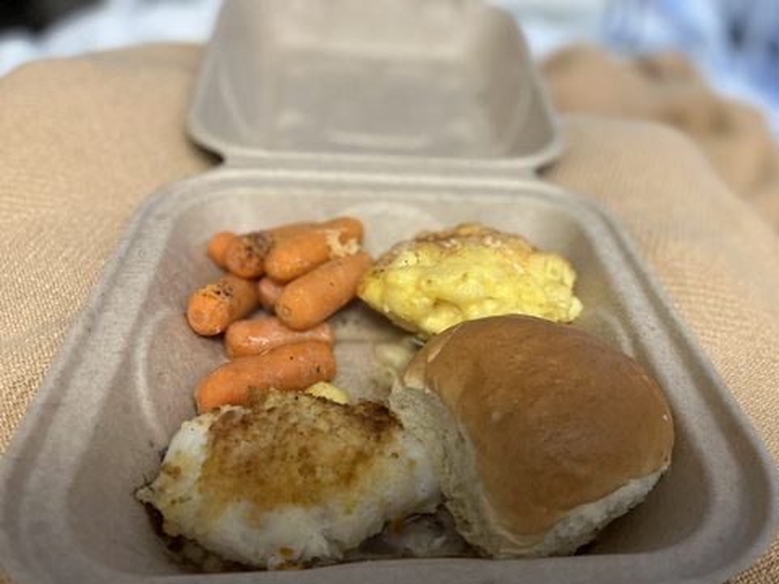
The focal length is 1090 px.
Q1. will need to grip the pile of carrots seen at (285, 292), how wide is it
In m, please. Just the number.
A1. 0.06

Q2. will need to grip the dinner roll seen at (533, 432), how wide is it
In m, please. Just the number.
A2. 0.08

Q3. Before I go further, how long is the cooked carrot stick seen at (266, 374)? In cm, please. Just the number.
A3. 5

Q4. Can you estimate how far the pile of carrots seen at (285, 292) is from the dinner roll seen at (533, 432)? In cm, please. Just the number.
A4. 12

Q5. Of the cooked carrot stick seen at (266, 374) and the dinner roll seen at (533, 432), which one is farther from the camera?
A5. cooked carrot stick

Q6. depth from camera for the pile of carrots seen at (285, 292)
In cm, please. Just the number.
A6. 37

